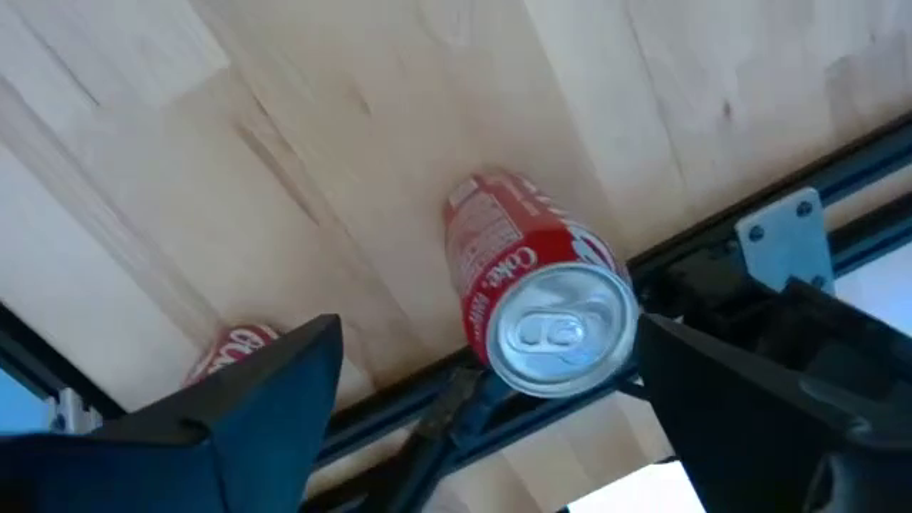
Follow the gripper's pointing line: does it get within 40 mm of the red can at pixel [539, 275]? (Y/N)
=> Y
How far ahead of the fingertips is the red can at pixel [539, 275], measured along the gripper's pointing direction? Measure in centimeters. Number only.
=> 4.6
